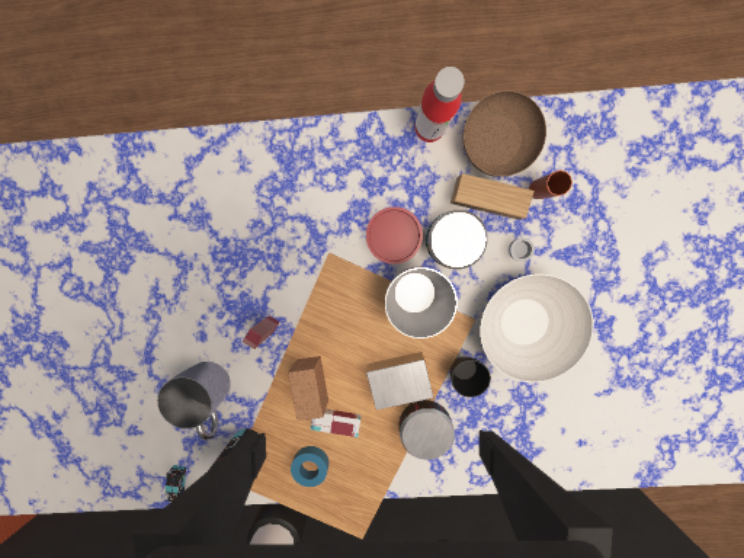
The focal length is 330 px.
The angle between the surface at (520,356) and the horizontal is 35 deg.
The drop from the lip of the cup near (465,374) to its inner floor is 3.8 cm.
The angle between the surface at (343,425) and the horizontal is 2 deg.
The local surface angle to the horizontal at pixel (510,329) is 2 deg.
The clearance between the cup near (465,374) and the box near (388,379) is 3.1 cm.
